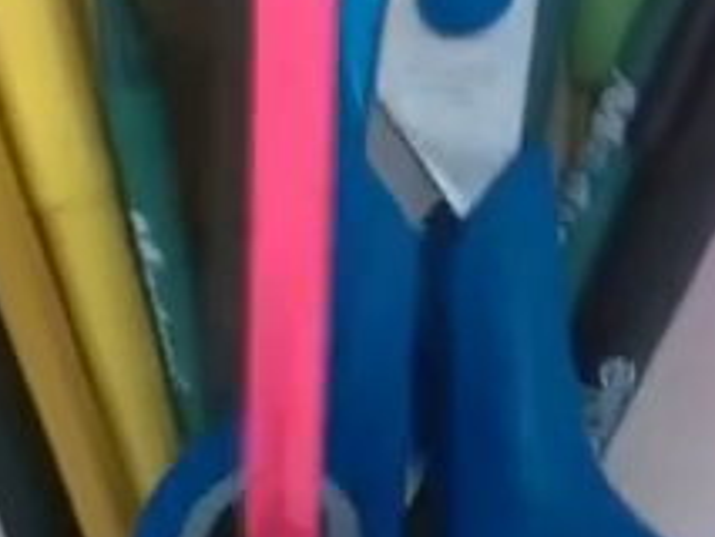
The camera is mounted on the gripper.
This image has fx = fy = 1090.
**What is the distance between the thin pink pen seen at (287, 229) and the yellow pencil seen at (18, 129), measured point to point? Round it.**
About 4 centimetres.

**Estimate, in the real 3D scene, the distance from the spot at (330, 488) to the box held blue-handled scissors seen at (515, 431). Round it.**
About 2 centimetres.

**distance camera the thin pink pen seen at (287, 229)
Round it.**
About 10 centimetres.

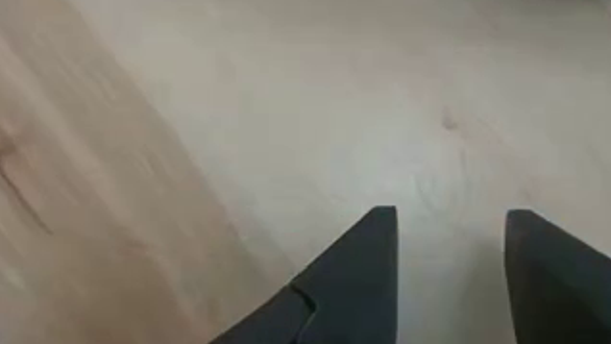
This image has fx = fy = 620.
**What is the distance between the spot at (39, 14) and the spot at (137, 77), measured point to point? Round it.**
About 2 centimetres.

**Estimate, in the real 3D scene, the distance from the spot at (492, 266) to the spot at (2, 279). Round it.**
About 8 centimetres.

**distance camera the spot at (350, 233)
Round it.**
About 9 centimetres.

